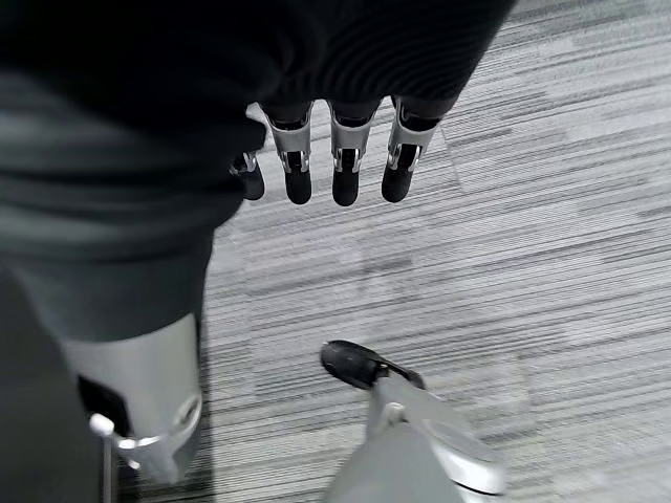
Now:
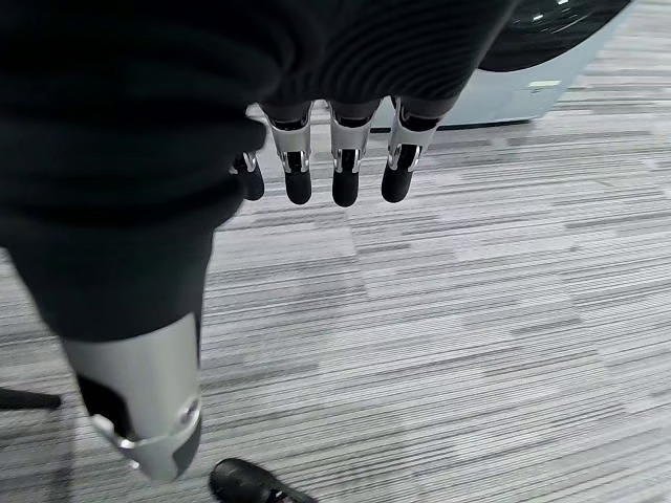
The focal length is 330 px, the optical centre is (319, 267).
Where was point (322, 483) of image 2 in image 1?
[423, 362]
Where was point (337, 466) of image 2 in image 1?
[437, 349]
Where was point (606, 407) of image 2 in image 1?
out of view
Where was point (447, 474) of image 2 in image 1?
[556, 358]
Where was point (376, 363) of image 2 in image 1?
[475, 255]
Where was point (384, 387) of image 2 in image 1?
[484, 278]
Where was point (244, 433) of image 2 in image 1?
[347, 320]
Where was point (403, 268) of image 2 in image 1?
[503, 157]
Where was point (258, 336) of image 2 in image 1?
[350, 237]
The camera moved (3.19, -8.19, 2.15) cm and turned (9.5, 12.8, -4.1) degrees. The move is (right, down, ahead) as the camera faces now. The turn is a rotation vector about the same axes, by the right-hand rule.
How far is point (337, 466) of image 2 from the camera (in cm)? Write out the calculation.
Match in image 1: (437, 349)
Lens distortion: small
Without the rotation = (437, 349) rotated by (-9.5, -12.8, 4.1) degrees = (355, 410)
Disparity in y = 410 − 466 = -56 px
Pixels from centre = 410 − 267 = 143 px
Depth = (focal length × move down − pixels from centre × move ahead) ÷ disparity = (330 × (-8.19) − 143 × 2.15) ÷ (-56) = (-2702.7 − 307.45) ÷ (-56) = -3010.15 ÷ (-56) = 53.8 cm
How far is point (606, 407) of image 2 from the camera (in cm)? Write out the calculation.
Match in image 1: out of view, so can't triangulate
Estimated depth ≈ 62.0 cm
